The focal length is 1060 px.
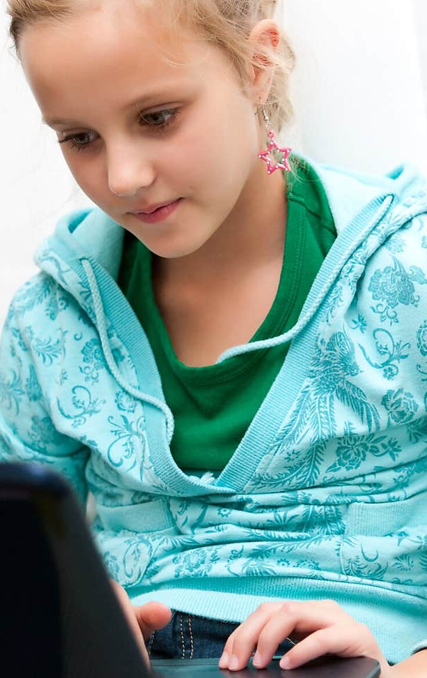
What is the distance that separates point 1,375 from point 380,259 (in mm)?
379

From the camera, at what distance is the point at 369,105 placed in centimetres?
104

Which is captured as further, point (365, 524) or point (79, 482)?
point (79, 482)

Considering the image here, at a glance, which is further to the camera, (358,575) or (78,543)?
(358,575)

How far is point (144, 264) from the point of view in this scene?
3.22ft

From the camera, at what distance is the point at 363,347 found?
866mm

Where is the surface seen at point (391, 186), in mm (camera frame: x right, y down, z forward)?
(155, -132, 929)

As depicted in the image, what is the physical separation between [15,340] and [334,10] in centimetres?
45

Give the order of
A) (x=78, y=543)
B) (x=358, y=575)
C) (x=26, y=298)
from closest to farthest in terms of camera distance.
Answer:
(x=78, y=543) < (x=358, y=575) < (x=26, y=298)

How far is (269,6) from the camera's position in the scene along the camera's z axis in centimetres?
94

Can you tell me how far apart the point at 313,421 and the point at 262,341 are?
8 cm

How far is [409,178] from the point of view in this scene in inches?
37.0

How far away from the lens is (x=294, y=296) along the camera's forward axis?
91 cm

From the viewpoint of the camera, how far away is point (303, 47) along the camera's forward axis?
107 centimetres

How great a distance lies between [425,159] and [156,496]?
0.41 meters

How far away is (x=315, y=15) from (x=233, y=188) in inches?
12.3

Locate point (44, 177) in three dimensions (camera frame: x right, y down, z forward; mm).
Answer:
(-182, -174, 1144)

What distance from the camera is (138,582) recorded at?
2.91ft

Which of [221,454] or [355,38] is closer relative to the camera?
[221,454]

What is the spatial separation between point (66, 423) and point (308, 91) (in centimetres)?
41

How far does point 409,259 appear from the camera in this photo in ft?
2.85

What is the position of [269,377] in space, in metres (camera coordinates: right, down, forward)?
(0.05, 0.03, 0.89)

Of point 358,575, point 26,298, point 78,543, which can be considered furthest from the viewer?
point 26,298
